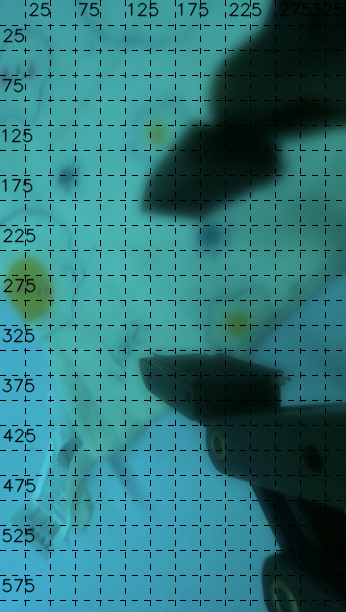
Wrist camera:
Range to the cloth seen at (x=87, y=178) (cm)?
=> 15.9 cm.
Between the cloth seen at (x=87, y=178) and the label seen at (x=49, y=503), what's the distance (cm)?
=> 17.9 cm.
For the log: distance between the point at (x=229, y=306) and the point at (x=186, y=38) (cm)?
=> 11.8 cm.
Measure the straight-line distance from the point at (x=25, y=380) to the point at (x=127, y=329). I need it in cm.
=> 7.9 cm.
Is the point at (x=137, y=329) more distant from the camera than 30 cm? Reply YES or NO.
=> NO.
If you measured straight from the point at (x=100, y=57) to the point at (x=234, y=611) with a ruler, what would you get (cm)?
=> 26.0 cm.
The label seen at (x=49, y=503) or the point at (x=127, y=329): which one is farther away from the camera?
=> The label seen at (x=49, y=503).
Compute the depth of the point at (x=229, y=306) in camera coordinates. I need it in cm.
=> 12.9 cm.
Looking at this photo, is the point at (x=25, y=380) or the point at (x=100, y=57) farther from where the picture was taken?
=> The point at (x=25, y=380).
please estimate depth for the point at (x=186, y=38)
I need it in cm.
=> 13.5 cm.
